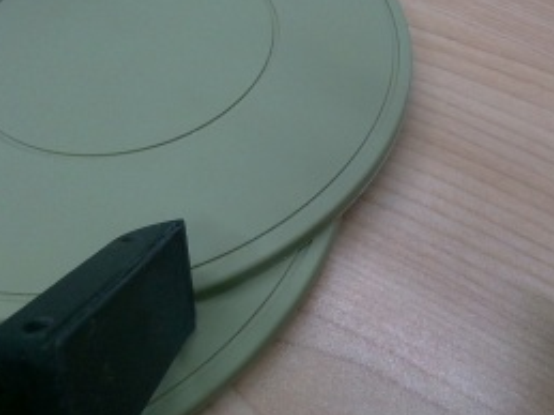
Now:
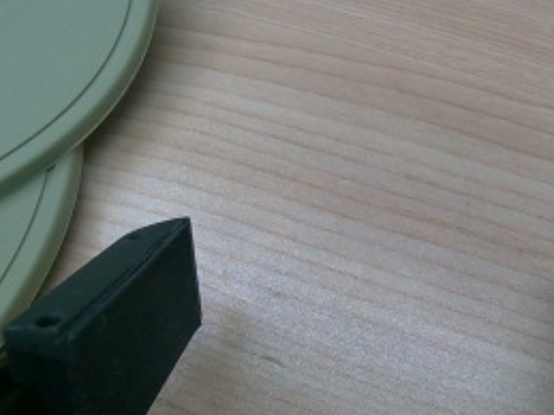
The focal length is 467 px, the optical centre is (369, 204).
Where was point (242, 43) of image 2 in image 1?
[479, 53]
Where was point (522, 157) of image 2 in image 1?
out of view
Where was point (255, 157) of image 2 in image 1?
[504, 165]
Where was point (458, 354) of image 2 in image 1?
out of view
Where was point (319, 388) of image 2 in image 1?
out of view
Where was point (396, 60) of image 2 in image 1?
out of view
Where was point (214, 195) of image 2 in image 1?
[470, 195]
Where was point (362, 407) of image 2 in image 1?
out of view
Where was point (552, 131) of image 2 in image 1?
out of view
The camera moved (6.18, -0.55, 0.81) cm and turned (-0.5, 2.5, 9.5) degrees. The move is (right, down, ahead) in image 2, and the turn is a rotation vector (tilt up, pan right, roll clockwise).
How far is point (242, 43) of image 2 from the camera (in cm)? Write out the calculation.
In image 1: (479, 53)
Lens distortion: small
With the camera's turn undone = (479, 53) rotated by (0.5, -2.5, -9.5) degrees = (432, 35)
Disparity in x = 432 - 242 = 190 px
Pixels from centre = 432 - 369 = 63 px
Depth = (focal length × move right - pixels from centre × move ahead) / disparity = (467 × 6.18 - 63 × 0.81) / 190 = (2886.06 - 51.03) / 190 = 2835.03 / 190 = 14.9 cm
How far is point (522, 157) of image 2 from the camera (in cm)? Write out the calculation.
In image 1: out of view, so can't triangulate
Depth ≈ 12.9 cm
